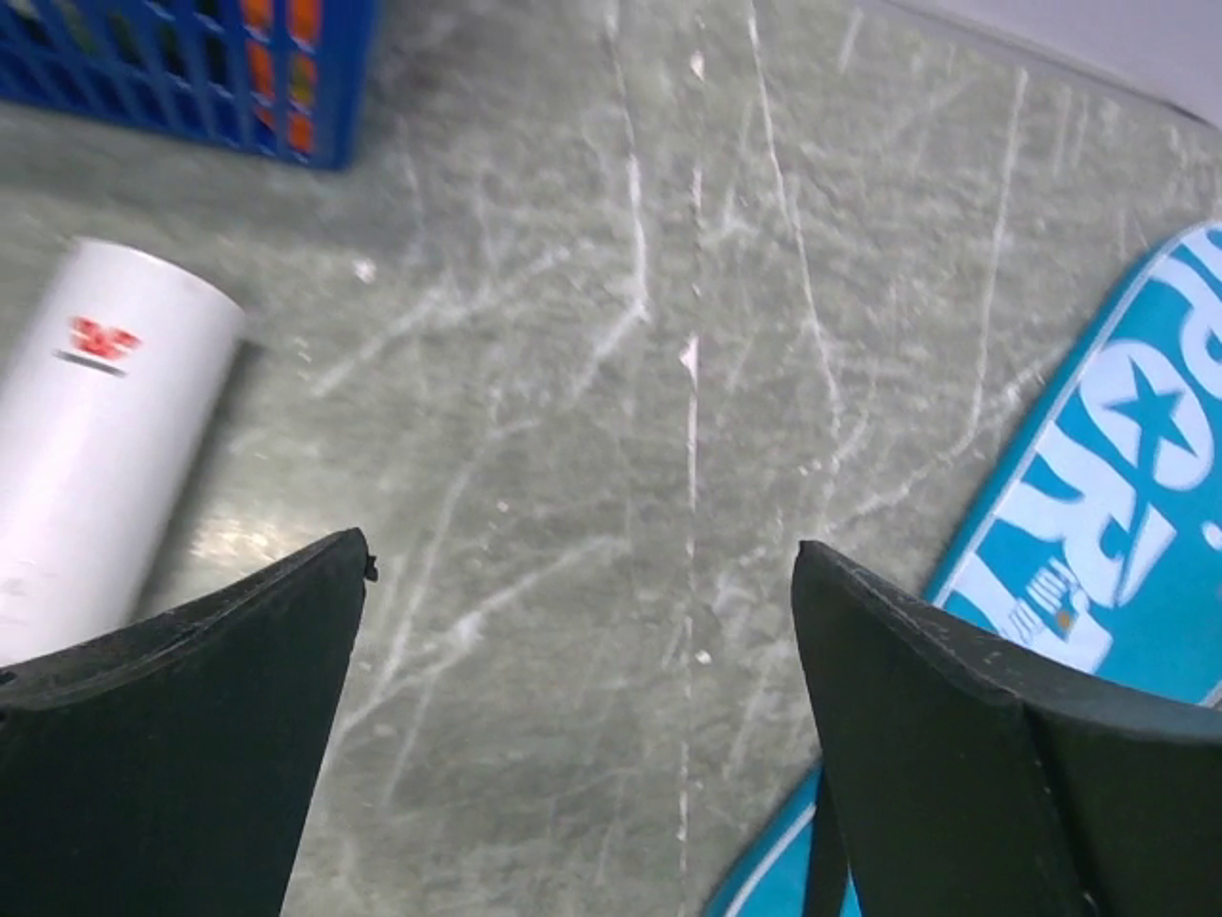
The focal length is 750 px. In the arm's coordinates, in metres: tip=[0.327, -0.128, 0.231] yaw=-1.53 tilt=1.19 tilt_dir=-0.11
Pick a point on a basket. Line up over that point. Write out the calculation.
Basket: at (260, 77)
Where the gripper would land: (438, 620)
Gap right in the picture ≈ -0.097 m
Gap up in the picture ≈ 0.208 m
Picture right, in the arm's axes = (cos(yaw), sin(yaw)) = (cos(-1.53), sin(-1.53)) = (0.041, -0.999)
Picture up, in the arm's axes = (-sin(yaw), cos(yaw)) = (0.999, 0.041)
Move = gap right × picture right + gap up × picture up = -0.097 × (0.041, -0.999) + 0.208 × (0.999, 0.041) = (0.204, 0.105) m
Goal = tip + move = (0.327, -0.128) + (0.204, 0.105) = (0.531, -0.023) m
Distance to move = √(0.204² + 0.105²) = 0.229 m
Lined up already (within 0.02 m)? 0.229 ≥ 0.02, so no
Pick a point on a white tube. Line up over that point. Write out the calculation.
White tube: at (121, 363)
Where the gripper would land: (438, 620)
Gap right in the picture ≈ -0.127 m
Gap up in the picture ≈ 0.081 m
Picture right, in the arm's axes = (cos(yaw), sin(yaw)) = (cos(-1.53), sin(-1.53)) = (0.041, -0.999)
Picture up, in the arm's axes = (-sin(yaw), cos(yaw)) = (0.999, 0.041)
Move = gap right × picture right + gap up × picture up = -0.127 × (0.041, -0.999) + 0.081 × (0.999, 0.041) = (0.076, 0.130) m
Goal = tip + move = (0.327, -0.128) + (0.076, 0.130) = (0.403, 0.002) m
Distance to move = √(0.076² + 0.130²) = 0.151 m
Lined up already (within 0.02 m)? 0.151 ≥ 0.02, so no
